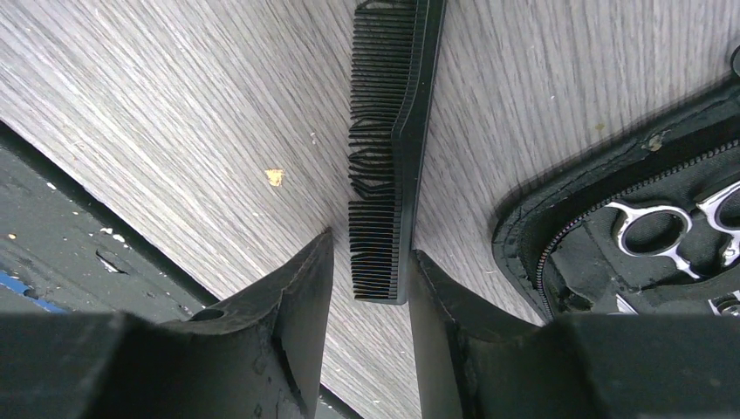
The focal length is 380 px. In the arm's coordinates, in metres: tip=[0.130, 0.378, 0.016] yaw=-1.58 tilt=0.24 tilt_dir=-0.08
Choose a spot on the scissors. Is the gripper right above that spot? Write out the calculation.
Scissors: at (710, 204)
Going straight down, the gripper lands at: (364, 249)
Gap right in the image ≈ 0.118 m
Gap up in the image ≈ 0.030 m
Image right, in the arm's axes = (cos(yaw), sin(yaw)) = (cos(-1.58), sin(-1.58)) = (-0.009, -1.000)
Image up, in the arm's axes = (-sin(yaw), cos(yaw)) = (1.000, -0.009)
Move = gap right · image right + gap up · image up = 0.118 · (-0.009, -1.000) + 0.030 · (1.000, -0.009) = (0.029, -0.118) m
Goal = tip + move = (0.130, 0.378) + (0.029, -0.118) = (0.159, 0.260) m
Distance to move = √(0.029² + (-0.118)²) = 0.122 m
Lined up (within 0.02 m)? 0.122 ≥ 0.02, so no
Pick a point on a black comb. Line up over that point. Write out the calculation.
Black comb: at (396, 25)
Going straight down, the gripper lands at: (364, 249)
Gap right in the image ≈ 0.010 m
Gap up in the image ≈ 0.083 m
Image right, in the arm's axes = (cos(yaw), sin(yaw)) = (cos(-1.58), sin(-1.58)) = (-0.009, -1.000)
Image up, in the arm's axes = (-sin(yaw), cos(yaw)) = (1.000, -0.009)
Move = gap right · image right + gap up · image up = 0.010 · (-0.009, -1.000) + 0.083 · (1.000, -0.009) = (0.083, -0.011) m
Goal = tip + move = (0.130, 0.378) + (0.083, -0.011) = (0.213, 0.367) m
Distance to move = √(0.083² + (-0.011)²) = 0.084 m
Lined up to begin with (within 0.02 m)? 0.084 ≥ 0.02, so no
